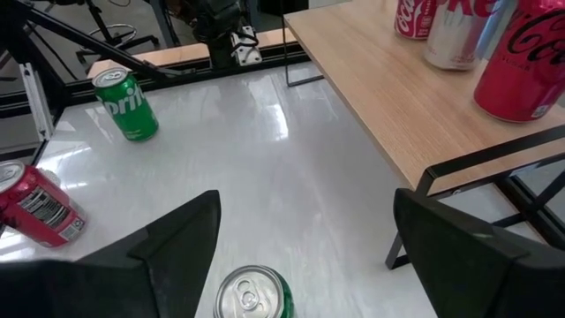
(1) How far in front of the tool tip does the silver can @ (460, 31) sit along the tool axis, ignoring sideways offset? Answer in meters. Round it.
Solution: 0.25 meters
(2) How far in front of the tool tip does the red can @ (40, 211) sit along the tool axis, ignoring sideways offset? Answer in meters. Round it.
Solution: 0.21 meters
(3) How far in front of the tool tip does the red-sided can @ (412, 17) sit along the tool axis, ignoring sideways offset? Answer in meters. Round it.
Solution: 0.34 meters
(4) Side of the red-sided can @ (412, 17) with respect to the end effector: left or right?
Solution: right
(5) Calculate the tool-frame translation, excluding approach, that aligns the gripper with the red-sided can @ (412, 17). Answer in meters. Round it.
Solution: 0.17 meters right, 0.10 meters up
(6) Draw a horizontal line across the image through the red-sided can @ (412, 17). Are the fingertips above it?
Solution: no
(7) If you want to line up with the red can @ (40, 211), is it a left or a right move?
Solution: left
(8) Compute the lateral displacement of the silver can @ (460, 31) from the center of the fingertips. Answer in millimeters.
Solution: 188 millimeters right
